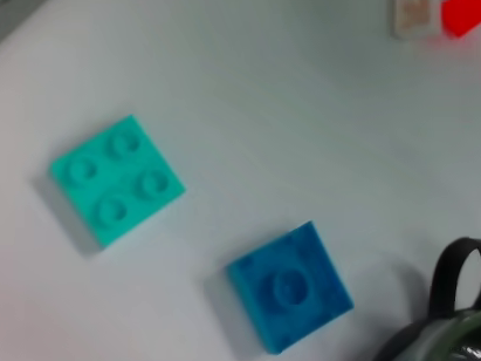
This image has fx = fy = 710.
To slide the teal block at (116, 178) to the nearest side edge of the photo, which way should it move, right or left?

Left.

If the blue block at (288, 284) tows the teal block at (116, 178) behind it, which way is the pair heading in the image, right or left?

Right.

